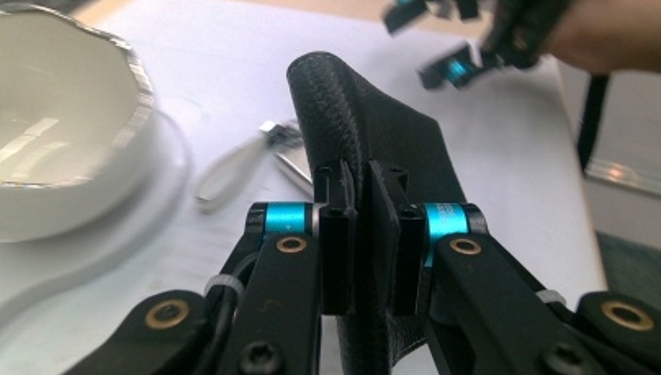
- distance from camera to pixel (17, 18) (mm)? Leave out the unit.
= 209
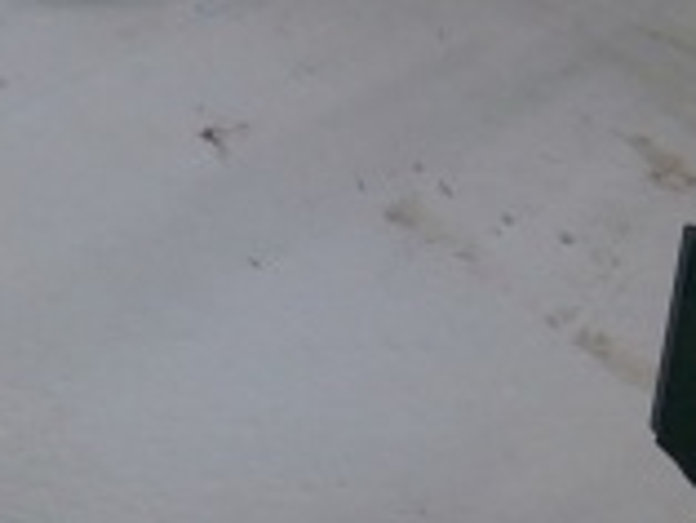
- distance from camera to pixel (46, 330) (mm)? Leave out the unit.
= 188
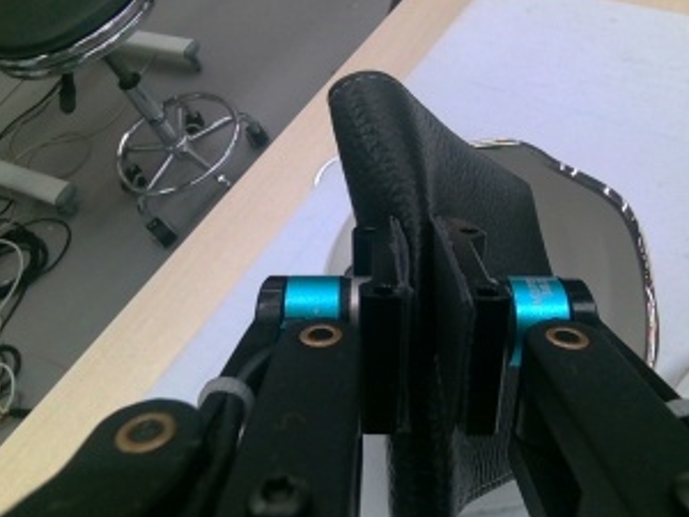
- distance from camera to pixel (552, 51) (mm)? Leave out the unit.
= 372
